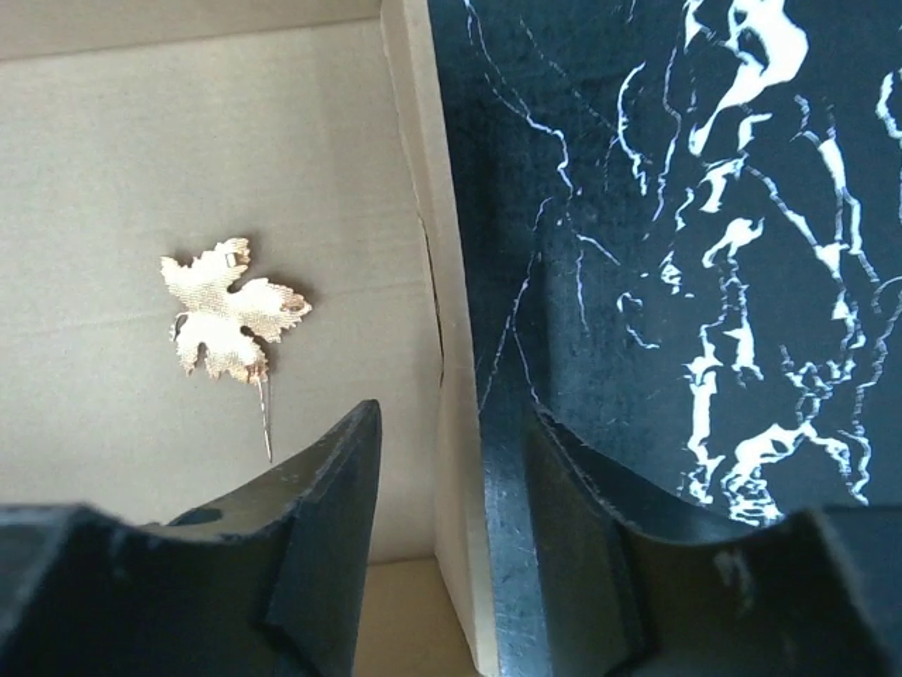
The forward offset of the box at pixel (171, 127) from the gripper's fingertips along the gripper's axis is 8 cm.
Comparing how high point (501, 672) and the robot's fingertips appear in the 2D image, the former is lower.
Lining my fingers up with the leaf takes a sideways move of 6 cm left.
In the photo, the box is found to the left of the gripper.
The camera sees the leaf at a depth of 18 cm.
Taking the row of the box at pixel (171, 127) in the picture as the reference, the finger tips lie below it.
